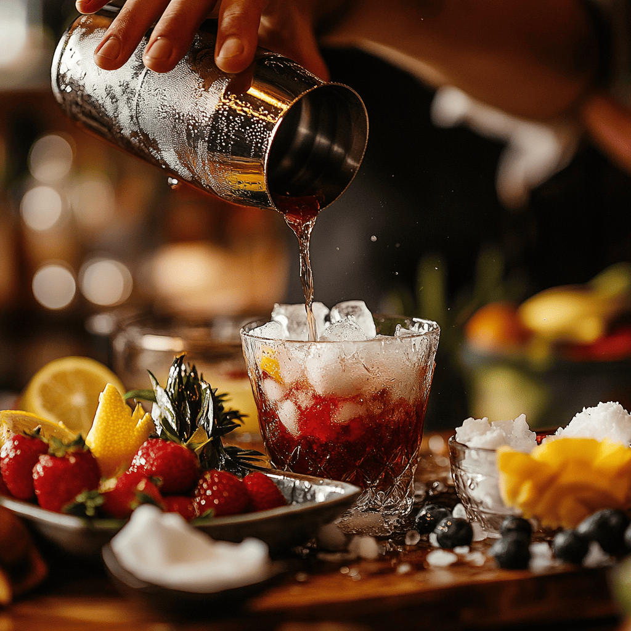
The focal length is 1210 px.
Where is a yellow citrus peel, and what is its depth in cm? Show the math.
Location: (116, 431)
Opposite edges: (111, 476), (117, 389)
Size in pixels = sqrt((117 - 111)^2 + (476 - 389)^2) = 87 px
True size ≈ 3.8 cm
Distance = focal length * true size / size in pixels = 1210 * 3.8 / 87 = 52.9 cm
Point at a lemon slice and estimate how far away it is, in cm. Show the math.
Location: (69, 392)
Opposite edges: (21, 405), (118, 378)
Size in pixels = sqrt((118 - 21)^2 + (405 - 378)^2) = 101 px
True size ≈ 5.5 cm
Distance = focal length * true size / size in pixels = 1210 * 5.5 / 101 = 65.9 cm
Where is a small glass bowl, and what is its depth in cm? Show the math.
Location: (478, 485)
Opposite edges: (453, 436), (498, 533)
Size in pixels = sqrt((498 - 453)^2 + (533 - 436)^2) = 107 px
True size ≈ 4.5 cm
Distance = focal length * true size / size in pixels = 1210 * 4.5 / 107 = 50.9 cm
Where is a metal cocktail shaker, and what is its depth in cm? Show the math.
Location: (215, 116)
Opposite edges: (52, 71), (362, 157)
Size in pixels = sqrt((362 - 52)^2 + (157 - 71)^2) = 322 px
True size ≈ 14.9 cm
Distance = focal length * true size / size in pixels = 1210 * 14.9 / 322 = 56.0 cm
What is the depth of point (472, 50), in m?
0.831
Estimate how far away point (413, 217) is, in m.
0.946
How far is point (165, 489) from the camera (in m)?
0.485
